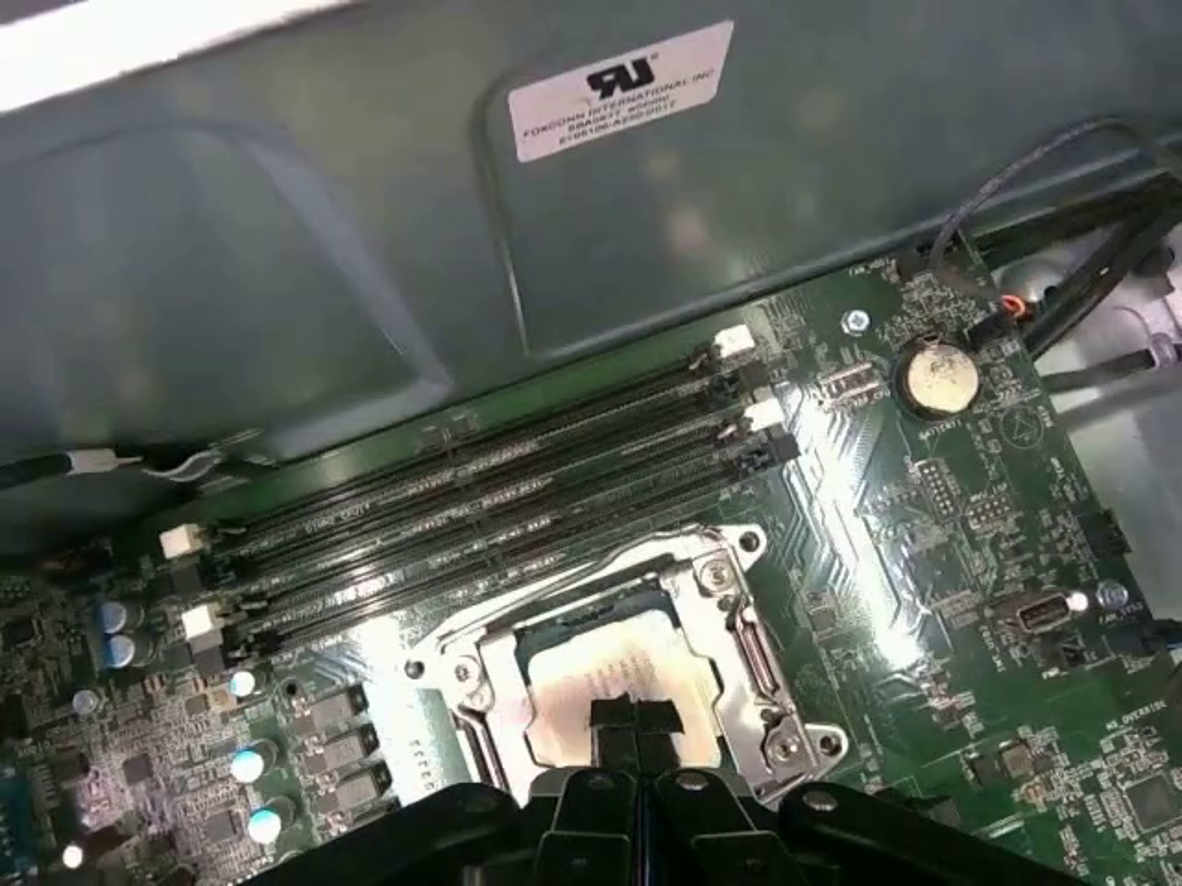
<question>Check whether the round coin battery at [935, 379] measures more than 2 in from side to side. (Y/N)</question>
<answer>N</answer>
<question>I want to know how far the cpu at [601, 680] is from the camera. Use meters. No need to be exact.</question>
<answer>0.19 m</answer>
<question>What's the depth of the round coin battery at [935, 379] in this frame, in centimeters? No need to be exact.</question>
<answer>20 cm</answer>
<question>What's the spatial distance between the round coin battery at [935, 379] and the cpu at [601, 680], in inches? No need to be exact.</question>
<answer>5 in</answer>
